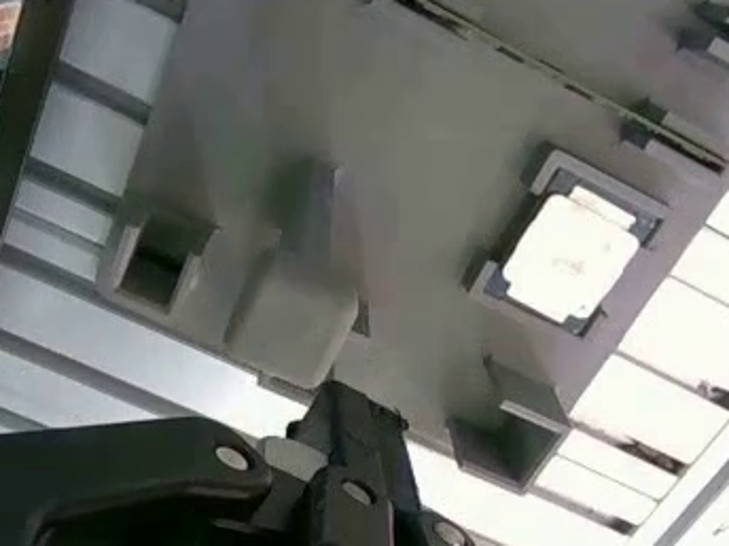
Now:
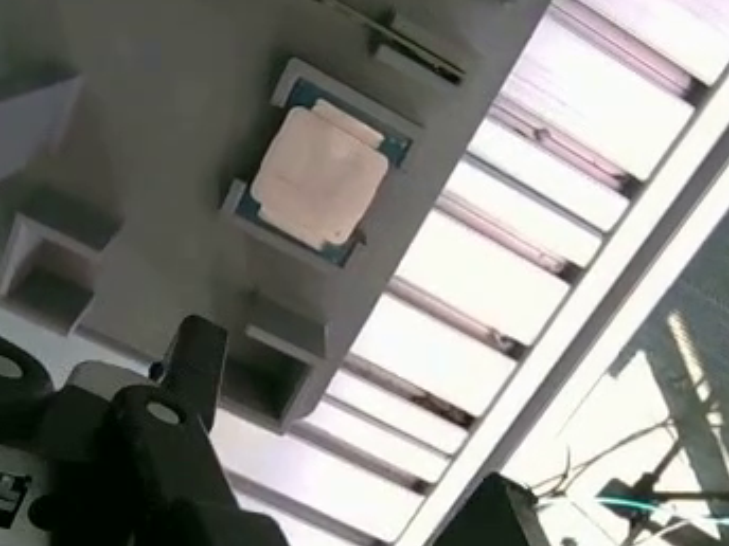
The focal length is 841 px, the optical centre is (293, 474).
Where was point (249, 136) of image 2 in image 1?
[497, 218]
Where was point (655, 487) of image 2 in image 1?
out of view
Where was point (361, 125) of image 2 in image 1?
[614, 209]
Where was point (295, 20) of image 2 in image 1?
[552, 110]
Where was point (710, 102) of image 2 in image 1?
out of view
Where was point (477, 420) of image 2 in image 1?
[686, 466]
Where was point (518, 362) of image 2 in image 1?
out of view
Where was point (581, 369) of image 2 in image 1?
out of view
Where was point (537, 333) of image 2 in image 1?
out of view
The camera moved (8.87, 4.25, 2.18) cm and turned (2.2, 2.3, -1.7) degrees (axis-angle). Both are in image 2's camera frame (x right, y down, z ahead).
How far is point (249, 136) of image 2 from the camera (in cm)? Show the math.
Same point in image 1: (497, 218)
Lens distortion: small
Without the rotation = (497, 218) rotated by (-2.2, -2.3, 1.7) degrees = (466, 261)
Parallax in x = 466 - 249 = 217 px
Pixels from centre = 466 - 293 = 173 px
Depth = (focal length × move right - pixels from centre × move ahead) / parallax = (841 × 8.87 - 173 × 2.18) / 217 = (7459.67 - 377.14) / 217 = 7082.53 / 217 = 32.6 cm
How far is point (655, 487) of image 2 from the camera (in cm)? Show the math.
Same point in image 1: out of view, so can't triangulate
Estimated depth ≈ 135.2 cm
